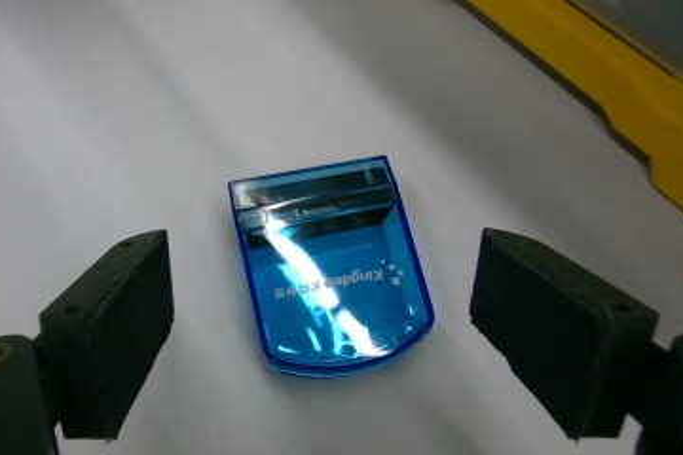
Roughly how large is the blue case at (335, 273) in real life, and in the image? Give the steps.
Real size ≈ 5.9 cm
Endpoints: (311, 167), (357, 370)
Size in the image = √((357 − 311)² + (370 − 167)²) = 208 px
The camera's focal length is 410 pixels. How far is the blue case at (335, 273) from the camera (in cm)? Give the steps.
Distance from the camera = focal length × real size ÷ size in the image = 410 × 5.9 ÷ 208 = 11.6 cm
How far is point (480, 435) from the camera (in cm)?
11.6
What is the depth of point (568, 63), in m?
0.151
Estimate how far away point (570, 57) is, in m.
0.150
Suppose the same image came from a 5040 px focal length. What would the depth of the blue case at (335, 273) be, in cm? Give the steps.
Distance from the camera = focal length × real size ÷ size in the image = 5040 × 5.9 ÷ 208 = 143.0 cm
